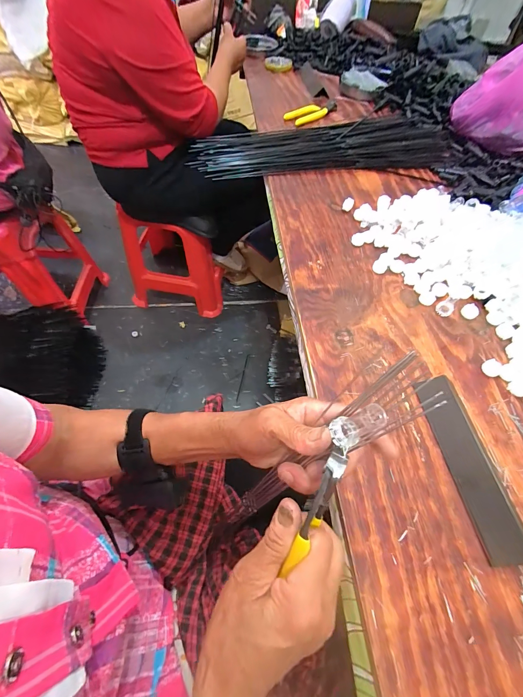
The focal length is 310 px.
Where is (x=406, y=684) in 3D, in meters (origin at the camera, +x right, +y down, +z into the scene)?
(0.119, 0.276, 0.252)

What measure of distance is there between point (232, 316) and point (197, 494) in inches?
39.90

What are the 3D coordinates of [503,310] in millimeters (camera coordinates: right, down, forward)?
(367, -57, 463)

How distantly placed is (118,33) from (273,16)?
803 millimetres

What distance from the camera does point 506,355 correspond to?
434 millimetres

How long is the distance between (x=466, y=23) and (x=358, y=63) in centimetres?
50.9

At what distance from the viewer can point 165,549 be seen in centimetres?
37.2

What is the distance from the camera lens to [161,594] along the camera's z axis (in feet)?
1.20

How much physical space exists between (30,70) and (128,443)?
235.4 centimetres

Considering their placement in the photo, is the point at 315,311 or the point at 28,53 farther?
the point at 28,53

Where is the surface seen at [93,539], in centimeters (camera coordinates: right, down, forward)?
(-17.2, 19.6, 31.4)

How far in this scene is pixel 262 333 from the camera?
4.319 feet

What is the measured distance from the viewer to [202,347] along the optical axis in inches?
50.07

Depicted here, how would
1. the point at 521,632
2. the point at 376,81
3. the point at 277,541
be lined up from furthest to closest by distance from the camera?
the point at 376,81
the point at 521,632
the point at 277,541

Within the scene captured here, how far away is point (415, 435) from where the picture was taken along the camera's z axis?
1.200 ft

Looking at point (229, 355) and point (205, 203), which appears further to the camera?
point (229, 355)

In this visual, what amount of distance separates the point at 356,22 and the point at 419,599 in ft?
4.99

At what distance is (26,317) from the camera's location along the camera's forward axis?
1.03 metres

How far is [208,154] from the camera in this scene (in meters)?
0.67

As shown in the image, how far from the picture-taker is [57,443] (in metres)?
0.31

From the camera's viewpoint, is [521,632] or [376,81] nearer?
[521,632]

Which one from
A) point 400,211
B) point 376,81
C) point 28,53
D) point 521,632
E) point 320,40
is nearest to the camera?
point 521,632

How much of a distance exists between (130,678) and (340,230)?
2.189 ft
